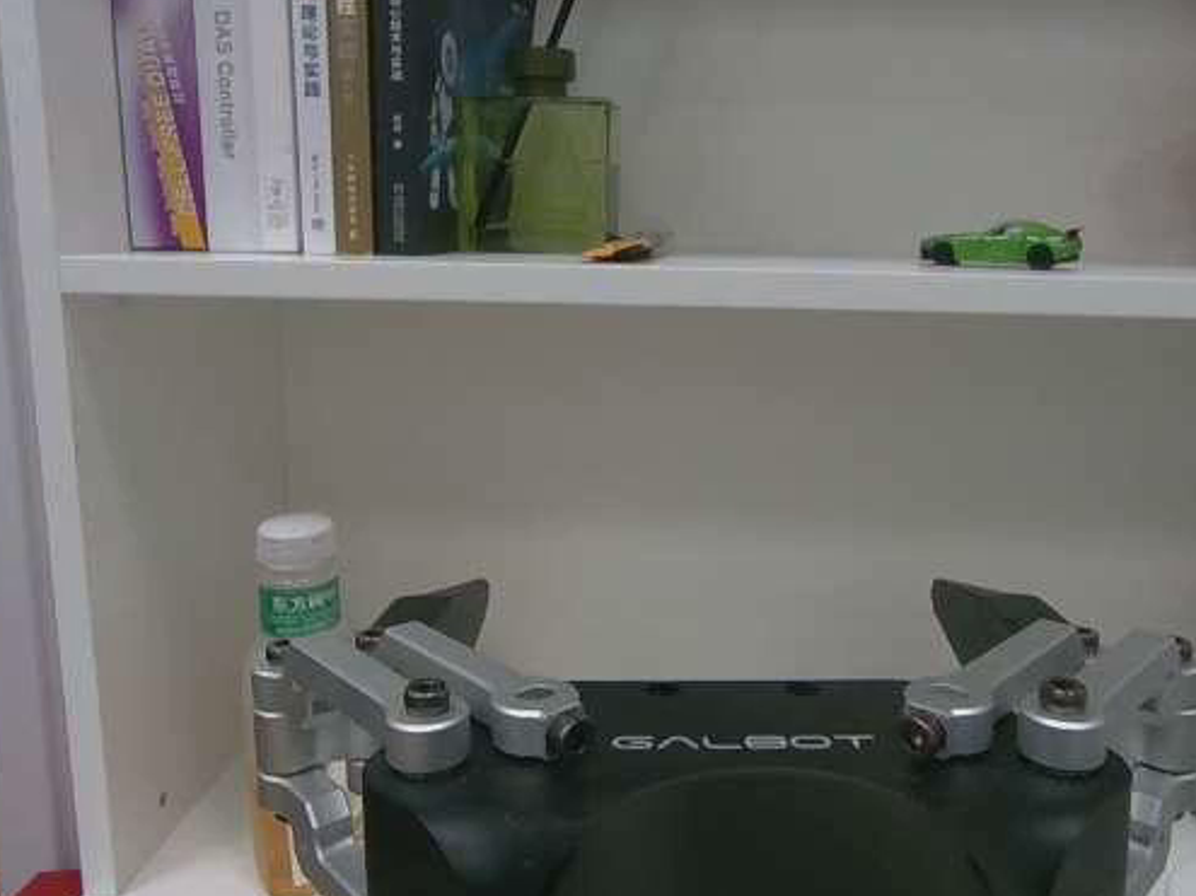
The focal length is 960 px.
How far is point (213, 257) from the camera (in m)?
0.468
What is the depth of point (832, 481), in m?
0.709
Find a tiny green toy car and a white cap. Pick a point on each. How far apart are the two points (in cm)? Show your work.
Tiny green toy car: at (1015, 245), depth ≈ 49.3 cm
White cap: at (298, 542), depth ≈ 49.6 cm
Gap across the image ≈ 40.3 cm
Depth gap = 49.6 − 49.3 = 0.3 cm
Total distance = √(gap across the image² + depth gap²) = √(40.3² + 0.3²) = 40.3 cm
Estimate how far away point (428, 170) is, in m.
0.506
